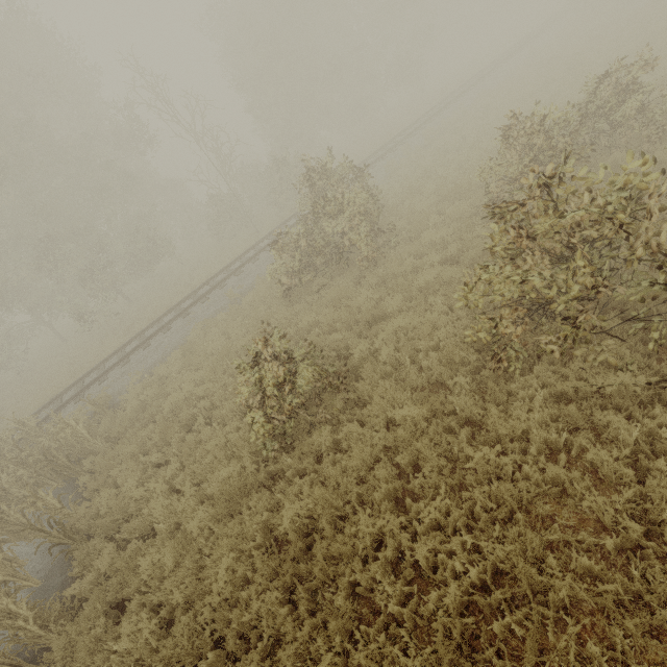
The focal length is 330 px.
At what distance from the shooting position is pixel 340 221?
10.3m

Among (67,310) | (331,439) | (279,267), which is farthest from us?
(67,310)

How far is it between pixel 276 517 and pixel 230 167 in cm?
1829

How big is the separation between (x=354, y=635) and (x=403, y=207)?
13477 mm

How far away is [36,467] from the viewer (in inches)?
358

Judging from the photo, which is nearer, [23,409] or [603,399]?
[603,399]

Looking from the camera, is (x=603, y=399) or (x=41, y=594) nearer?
(x=603, y=399)

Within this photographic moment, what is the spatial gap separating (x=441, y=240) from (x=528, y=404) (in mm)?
6112

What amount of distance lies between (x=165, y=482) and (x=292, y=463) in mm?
3756

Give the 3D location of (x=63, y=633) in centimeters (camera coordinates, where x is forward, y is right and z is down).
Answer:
(591, -479, 531)

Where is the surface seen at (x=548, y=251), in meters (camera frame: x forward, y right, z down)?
(4.61, 2.97, -1.13)

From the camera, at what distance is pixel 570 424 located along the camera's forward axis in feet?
15.8

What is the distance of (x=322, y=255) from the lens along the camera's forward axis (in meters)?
11.3

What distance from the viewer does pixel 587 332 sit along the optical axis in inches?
194

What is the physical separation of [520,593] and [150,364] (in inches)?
527

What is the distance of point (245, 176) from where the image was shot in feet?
91.1

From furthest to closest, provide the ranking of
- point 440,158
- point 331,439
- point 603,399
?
point 440,158 > point 331,439 > point 603,399

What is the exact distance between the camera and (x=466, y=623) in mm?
3822

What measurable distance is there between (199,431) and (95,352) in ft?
42.8

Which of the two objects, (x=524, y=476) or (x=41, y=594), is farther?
(x=41, y=594)

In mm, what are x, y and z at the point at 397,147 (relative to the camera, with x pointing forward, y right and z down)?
(20453, 3931, -11409)

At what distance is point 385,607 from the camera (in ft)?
14.1

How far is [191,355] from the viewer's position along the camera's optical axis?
11.9m
